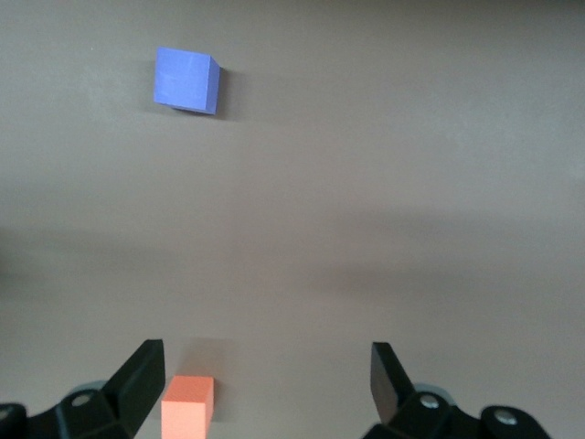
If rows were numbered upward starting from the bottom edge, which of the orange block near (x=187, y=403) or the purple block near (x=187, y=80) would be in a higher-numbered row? the purple block
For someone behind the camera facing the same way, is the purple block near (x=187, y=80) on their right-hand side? no
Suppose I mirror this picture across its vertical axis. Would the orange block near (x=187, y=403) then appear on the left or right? right
